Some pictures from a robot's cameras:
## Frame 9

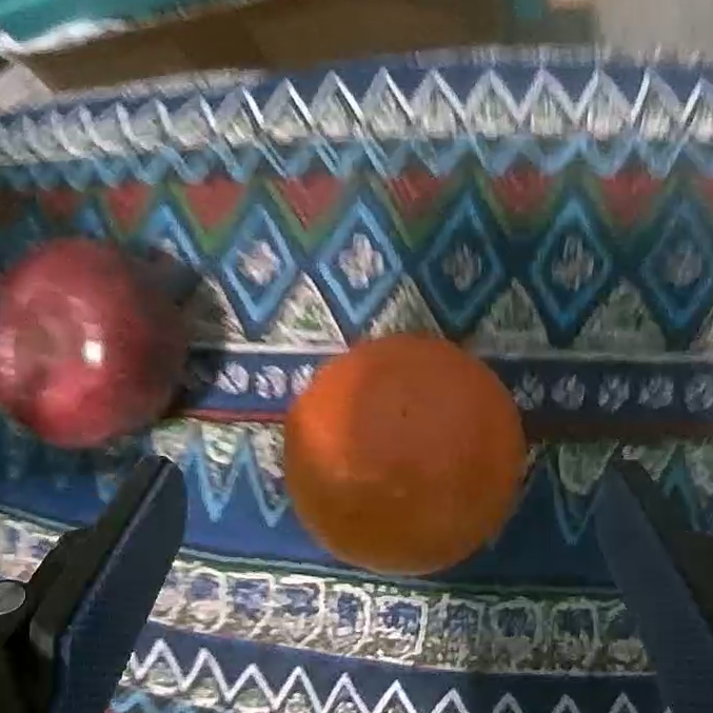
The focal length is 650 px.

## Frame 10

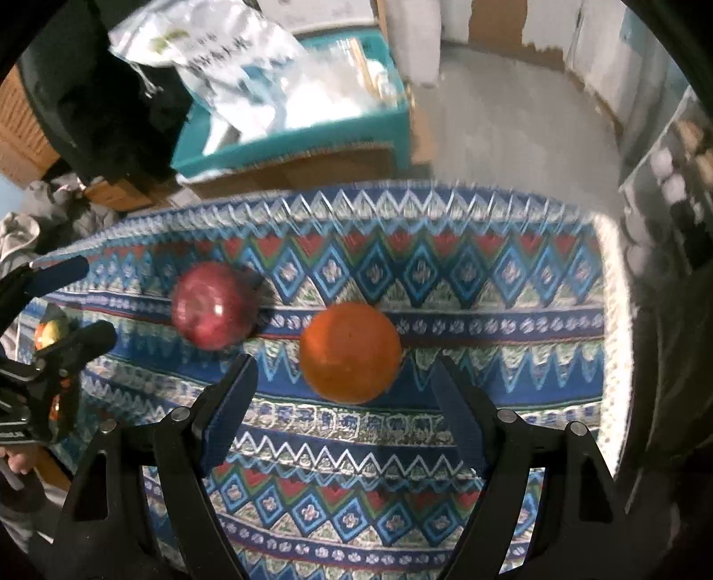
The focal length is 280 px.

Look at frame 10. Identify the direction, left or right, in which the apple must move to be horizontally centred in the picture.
right
